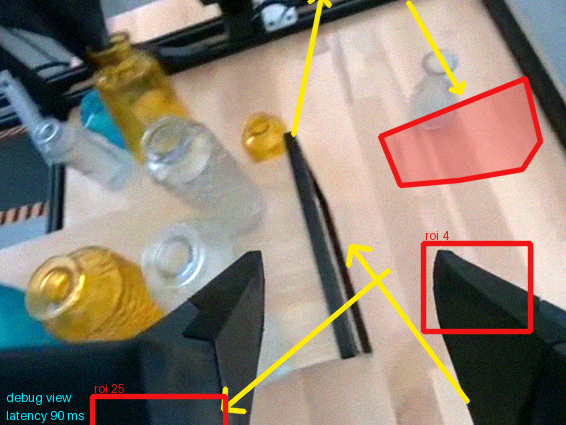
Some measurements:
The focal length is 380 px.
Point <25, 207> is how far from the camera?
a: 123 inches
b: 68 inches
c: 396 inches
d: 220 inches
b: 68 inches
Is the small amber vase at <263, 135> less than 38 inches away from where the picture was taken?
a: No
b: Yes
b: Yes
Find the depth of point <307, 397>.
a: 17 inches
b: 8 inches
a: 17 inches
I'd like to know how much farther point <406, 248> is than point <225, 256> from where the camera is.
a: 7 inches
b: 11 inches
a: 7 inches
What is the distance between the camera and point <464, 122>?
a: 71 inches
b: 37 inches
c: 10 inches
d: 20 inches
d: 20 inches
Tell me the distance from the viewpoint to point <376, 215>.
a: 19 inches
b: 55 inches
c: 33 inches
a: 19 inches
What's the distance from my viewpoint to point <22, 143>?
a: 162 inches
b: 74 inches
b: 74 inches
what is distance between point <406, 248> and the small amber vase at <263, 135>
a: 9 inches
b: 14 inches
a: 9 inches
